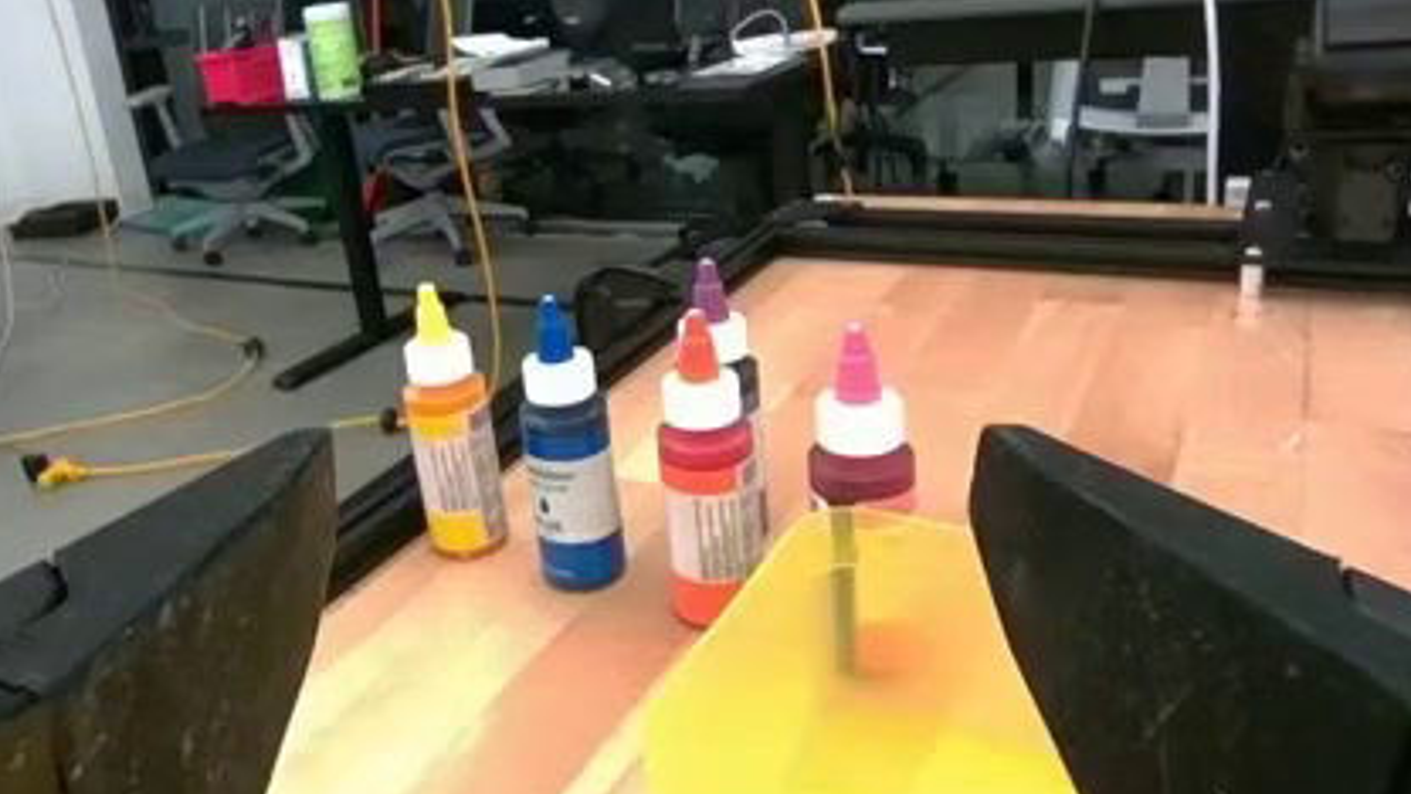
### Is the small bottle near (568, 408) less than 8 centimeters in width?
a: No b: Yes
b: Yes

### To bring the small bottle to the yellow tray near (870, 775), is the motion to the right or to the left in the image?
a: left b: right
b: right

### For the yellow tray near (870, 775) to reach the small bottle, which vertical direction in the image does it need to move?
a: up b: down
a: up

